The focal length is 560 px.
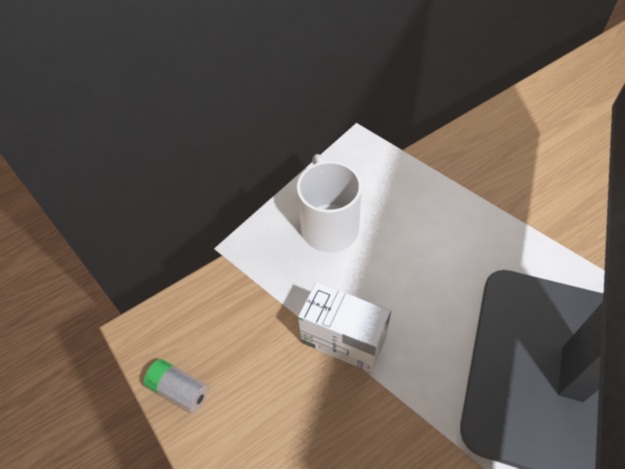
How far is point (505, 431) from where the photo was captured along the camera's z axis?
563mm

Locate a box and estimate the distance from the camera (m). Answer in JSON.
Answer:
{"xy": [344, 326], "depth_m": 0.566}

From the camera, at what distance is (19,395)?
1527 millimetres

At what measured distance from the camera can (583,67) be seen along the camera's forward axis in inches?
34.16

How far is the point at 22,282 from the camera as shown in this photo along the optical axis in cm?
172.5

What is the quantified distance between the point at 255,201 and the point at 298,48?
1.261 feet

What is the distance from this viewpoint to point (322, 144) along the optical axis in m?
1.285

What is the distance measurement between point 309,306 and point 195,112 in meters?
0.545

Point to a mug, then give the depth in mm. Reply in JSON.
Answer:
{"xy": [330, 195], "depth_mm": 719}

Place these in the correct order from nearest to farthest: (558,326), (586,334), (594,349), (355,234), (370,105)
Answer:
(594,349) < (586,334) < (558,326) < (355,234) < (370,105)

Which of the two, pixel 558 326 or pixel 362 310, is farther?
pixel 558 326

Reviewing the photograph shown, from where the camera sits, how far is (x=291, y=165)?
1270mm

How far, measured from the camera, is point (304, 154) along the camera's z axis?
127.1cm

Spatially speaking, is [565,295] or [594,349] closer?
[594,349]

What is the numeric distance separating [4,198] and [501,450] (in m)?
1.871

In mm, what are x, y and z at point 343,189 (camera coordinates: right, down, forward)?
(39, -56, 702)

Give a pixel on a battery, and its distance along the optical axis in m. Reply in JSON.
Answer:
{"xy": [176, 385], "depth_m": 0.580}

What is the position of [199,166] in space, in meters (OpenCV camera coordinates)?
(-0.221, -0.133, 1.096)

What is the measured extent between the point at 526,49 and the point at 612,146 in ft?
3.594

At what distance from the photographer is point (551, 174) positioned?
0.755 metres
